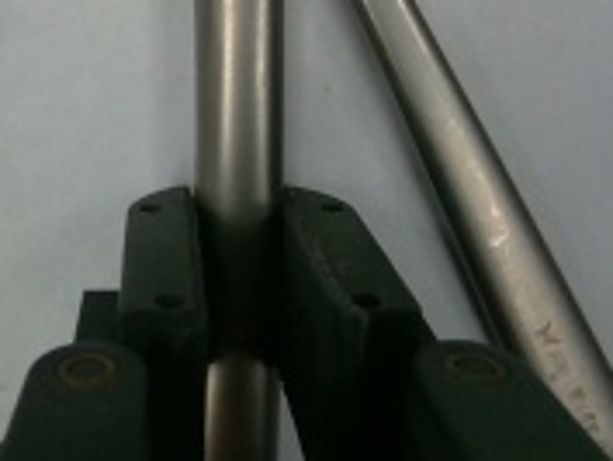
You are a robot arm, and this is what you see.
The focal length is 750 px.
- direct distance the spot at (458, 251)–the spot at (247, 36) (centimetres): 4.5
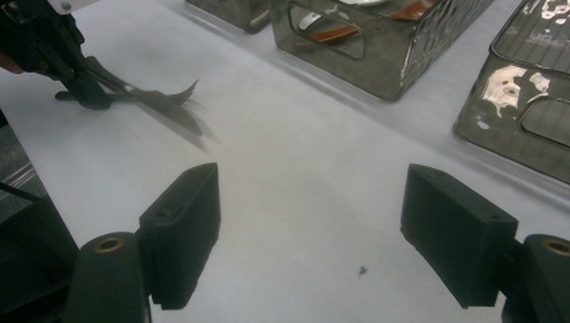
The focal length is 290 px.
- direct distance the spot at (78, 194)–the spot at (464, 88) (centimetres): 35.4
